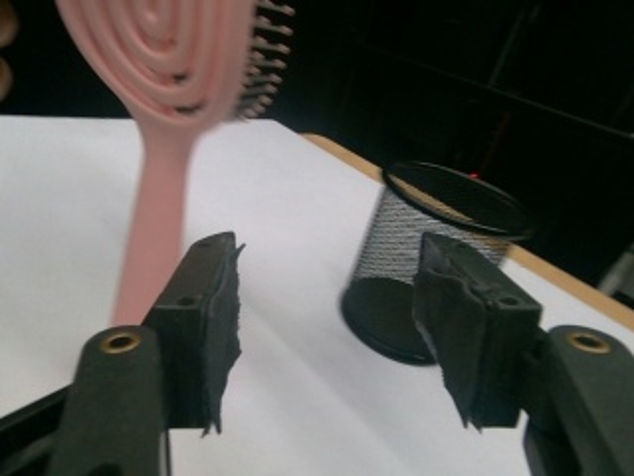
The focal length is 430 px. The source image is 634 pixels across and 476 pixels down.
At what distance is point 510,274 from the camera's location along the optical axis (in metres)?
0.409

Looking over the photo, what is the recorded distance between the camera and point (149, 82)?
5.13 inches

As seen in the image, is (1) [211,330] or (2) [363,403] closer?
(1) [211,330]

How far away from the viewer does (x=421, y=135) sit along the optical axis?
1596 millimetres

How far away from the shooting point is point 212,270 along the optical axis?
3.28 inches

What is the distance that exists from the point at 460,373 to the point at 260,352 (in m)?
0.173

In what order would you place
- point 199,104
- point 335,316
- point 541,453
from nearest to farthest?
point 541,453 → point 199,104 → point 335,316

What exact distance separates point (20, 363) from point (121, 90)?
0.459 ft

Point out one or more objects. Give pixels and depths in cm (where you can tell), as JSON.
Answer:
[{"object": "handle", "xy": [155, 213], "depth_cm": 15.6}, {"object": "mesh cup", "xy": [393, 242]}]

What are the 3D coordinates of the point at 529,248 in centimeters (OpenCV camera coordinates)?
(79.4, 4.1, 165.5)

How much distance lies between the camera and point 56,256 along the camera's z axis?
0.258 metres

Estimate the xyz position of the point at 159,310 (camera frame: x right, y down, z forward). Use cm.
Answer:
(-2.6, 1.2, 7.0)

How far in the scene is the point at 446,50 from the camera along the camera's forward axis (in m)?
1.730

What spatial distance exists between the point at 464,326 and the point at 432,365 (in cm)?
20.5

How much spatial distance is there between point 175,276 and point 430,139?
5.252 ft

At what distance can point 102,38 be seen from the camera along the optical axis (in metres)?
0.125

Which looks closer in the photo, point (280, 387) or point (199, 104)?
point (199, 104)

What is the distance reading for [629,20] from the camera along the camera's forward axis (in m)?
1.290
